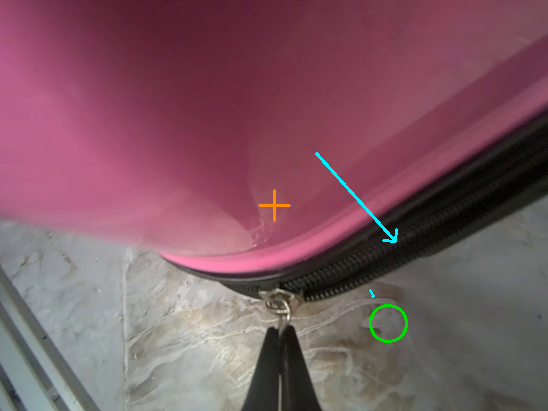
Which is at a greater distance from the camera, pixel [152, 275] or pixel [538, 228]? Pixel [152, 275]
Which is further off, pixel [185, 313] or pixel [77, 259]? Pixel [77, 259]
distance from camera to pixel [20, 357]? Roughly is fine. ~241 mm
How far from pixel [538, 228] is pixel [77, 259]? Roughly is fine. ~423 mm
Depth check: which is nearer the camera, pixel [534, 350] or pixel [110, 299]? Pixel [534, 350]
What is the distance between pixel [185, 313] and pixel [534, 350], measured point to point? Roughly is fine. ~264 mm
